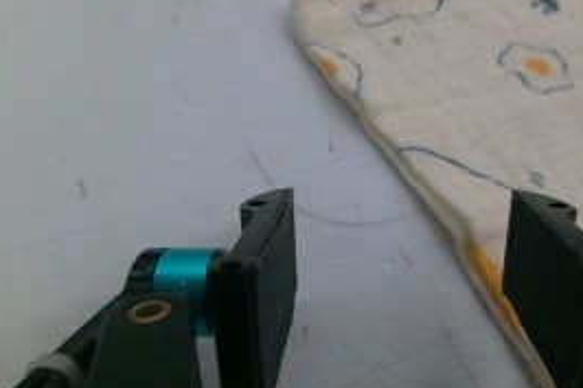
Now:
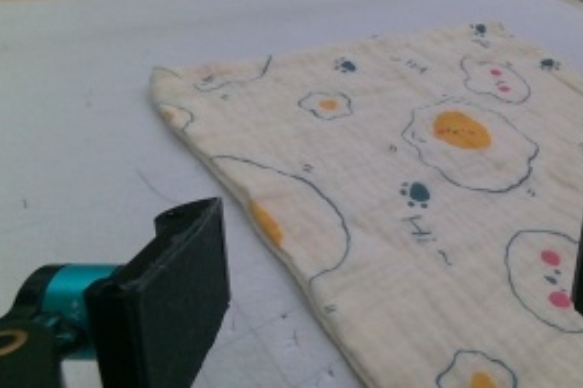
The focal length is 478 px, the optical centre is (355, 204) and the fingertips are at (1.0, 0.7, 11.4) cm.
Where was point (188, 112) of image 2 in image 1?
[353, 62]
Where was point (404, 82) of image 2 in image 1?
out of view
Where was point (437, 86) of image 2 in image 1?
out of view
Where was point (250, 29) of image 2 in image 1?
out of view
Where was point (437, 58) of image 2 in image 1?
out of view
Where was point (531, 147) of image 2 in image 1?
out of view
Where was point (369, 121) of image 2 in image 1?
out of view
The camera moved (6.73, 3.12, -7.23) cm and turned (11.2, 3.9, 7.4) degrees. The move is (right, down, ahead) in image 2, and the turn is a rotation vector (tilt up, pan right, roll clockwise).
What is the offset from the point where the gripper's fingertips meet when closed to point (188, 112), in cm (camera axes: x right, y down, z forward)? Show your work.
Match in image 1: (353, 62)
Lens distortion: small
Without the rotation = (353, 62) rotated by (-11.2, -3.9, -7.4) degrees = (309, 162)
Shift in x = 309 - 188 = 121 px
Pixels from centre = 309 - 355 = -46 px
Depth = (focal length * move right - pixels from centre * move ahead) / shift = (478 * 6.73 - (-46) * (-7.23)) / 121 = (3216.94 - 332.58) / 121 = 2884.36 / 121 = 23.8 cm
Right of the camera = (x - centre x) * depth / focal length = (188 - 355) * 23.8 / 478 = -8.3 cm
Down from the camera = (y - centre y) * depth / focal length = (112 - 204) * 23.8 / 478 = -4.6 cm
Offset = (right, down, depth) - fingertips = (-8.3, -4.6, 23.8) - (1.0, 0.7, 11.4) = (-9.3, -5.3, 12.4) cm
Would closing now pinch that exact spot? no
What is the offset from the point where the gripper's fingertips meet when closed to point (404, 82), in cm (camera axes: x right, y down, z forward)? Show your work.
Match in image 1: out of view, so can't triangulate
Depth ~ 30.8 cm
Right of the camera = (x - centre x) * depth / focal length = (404 - 355) * 30.8 / 478 = 3.2 cm
Down from the camera = (y - centre y) * depth / focal length = (82 - 204) * 30.8 / 478 = -7.9 cm
Offset = (right, down, depth) - fingertips = (3.2, -7.9, 30.8) - (1.0, 0.7, 11.4) = (2.2, -8.6, 19.4) cm
Would closing now pinch that exact spot? no
